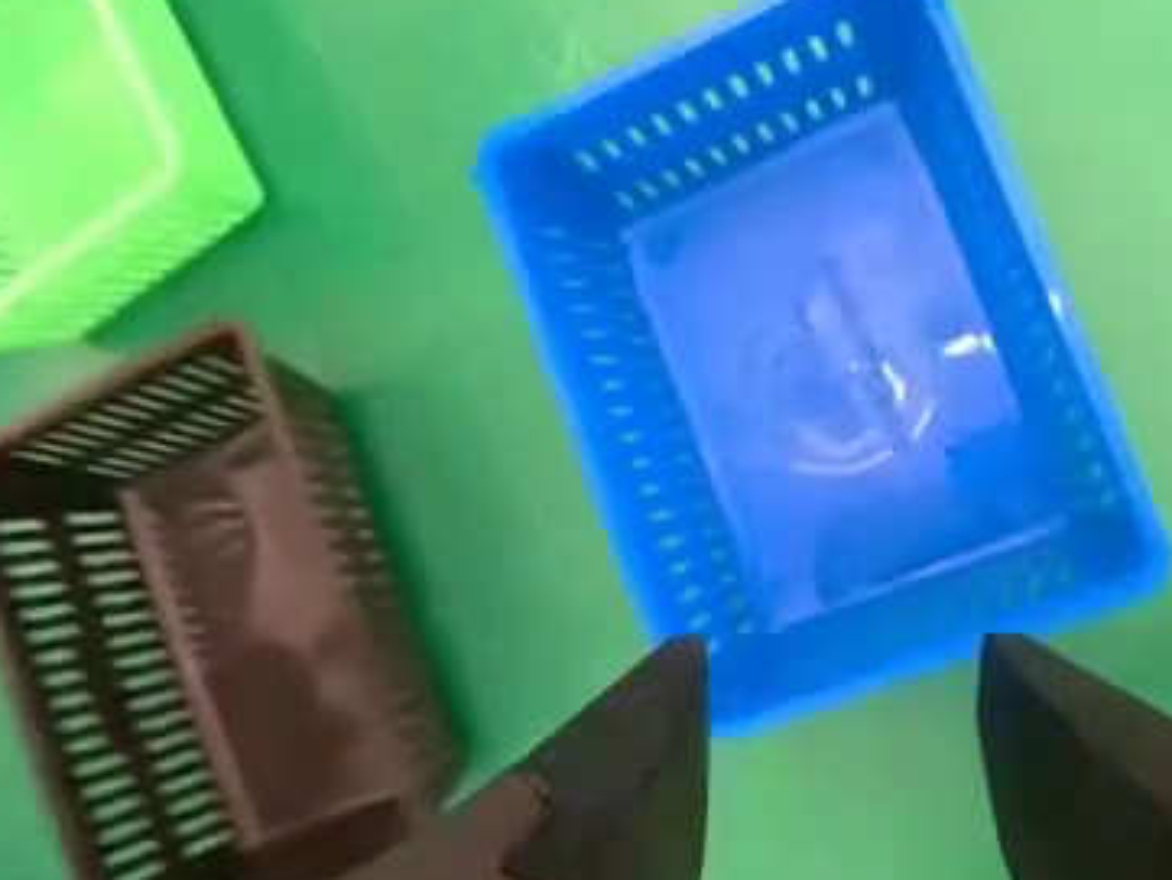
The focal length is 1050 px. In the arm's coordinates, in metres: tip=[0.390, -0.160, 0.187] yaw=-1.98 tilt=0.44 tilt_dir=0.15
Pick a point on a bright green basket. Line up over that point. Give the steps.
Bright green basket: pixel (11, 147)
Spot straight below the gripper: (940, 580)
Error right in the image ≈ -0.304 m
Error up in the image ≈ 0.136 m
Image right, in the arm's axes = (cos(yaw), sin(yaw)) = (cos(-1.98), sin(-1.98)) = (-0.398, -0.917)
Image up, in the arm's axes = (-sin(yaw), cos(yaw)) = (0.917, -0.398)
Move = error right × image right + error up × image up = -0.304 × (-0.398, -0.917) + 0.136 × (0.917, -0.398) = (0.246, 0.225) m
New position = tip + move = (0.390, -0.160) + (0.246, 0.225) = (0.636, 0.065) m
Distance to move = √(0.246² + 0.225²) = 0.333 m
Lined up before the move (within 0.02 m)? 0.333 ≥ 0.02, so no
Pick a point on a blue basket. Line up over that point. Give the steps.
Blue basket: pixel (871, 488)
Spot straight below the gripper: (940, 580)
Error right in the image ≈ -0.019 m
Error up in the image ≈ 0.024 m
Image right, in the arm's axes = (cos(yaw), sin(yaw)) = (cos(-1.98), sin(-1.98)) = (-0.398, -0.917)
Image up, in the arm's axes = (-sin(yaw), cos(yaw)) = (0.917, -0.398)
Move = error right × image right + error up × image up = -0.019 × (-0.398, -0.917) + 0.024 × (0.917, -0.398) = (0.030, 0.008) m
New position = tip + move = (0.390, -0.160) + (0.030, 0.008) = (0.420, -0.152) m
Distance to move = √(0.030² + 0.008²) = 0.031 m
Lined up before the move (within 0.02 m)? 0.031 ≥ 0.02, so no
